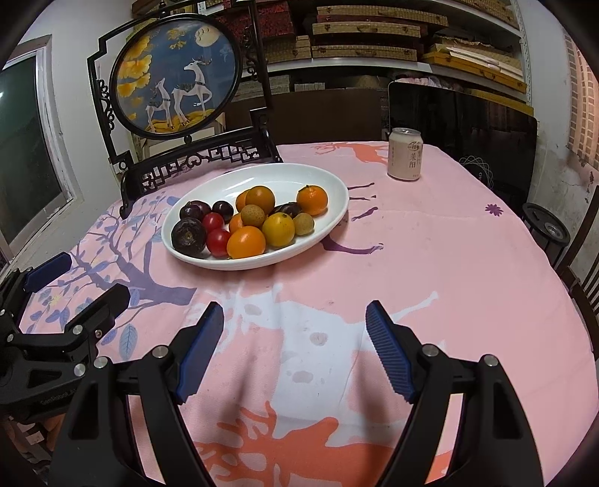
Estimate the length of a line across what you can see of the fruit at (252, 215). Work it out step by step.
Real size ≈ 2.8 cm
Opposite edges: (240, 214), (266, 217)
Size in the image = √((266 - 240)² + (217 - 214)²) = 26 px
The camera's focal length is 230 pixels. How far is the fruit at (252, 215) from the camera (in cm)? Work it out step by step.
Distance from the camera = focal length · real size / size in the image = 230 · 2.8 / 26 = 24.8 cm
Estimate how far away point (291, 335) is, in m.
0.179
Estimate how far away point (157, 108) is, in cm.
36.9
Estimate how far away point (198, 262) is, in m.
0.209
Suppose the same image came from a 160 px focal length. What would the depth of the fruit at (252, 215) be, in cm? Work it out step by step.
Distance from the camera = focal length · real size / size in the image = 160 · 2.8 / 26 = 17.2 cm
